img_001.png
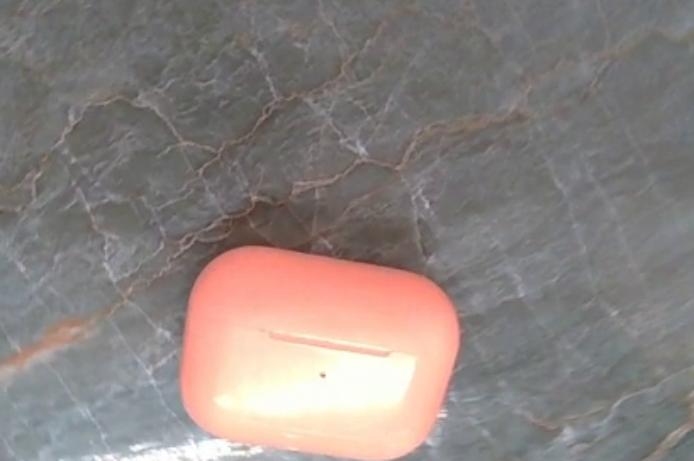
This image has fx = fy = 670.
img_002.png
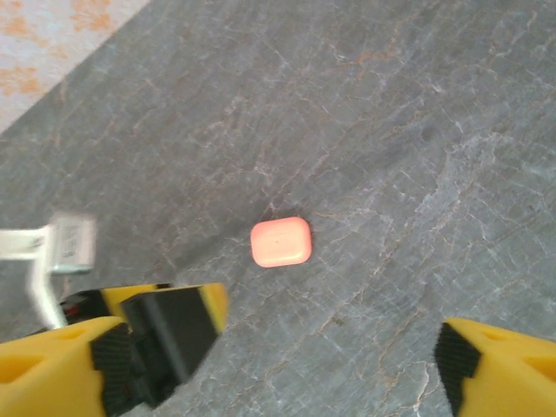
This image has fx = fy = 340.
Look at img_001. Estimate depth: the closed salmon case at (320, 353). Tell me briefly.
Close to 13.9 cm.
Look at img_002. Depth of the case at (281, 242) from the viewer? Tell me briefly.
About 32.2 cm from the camera.
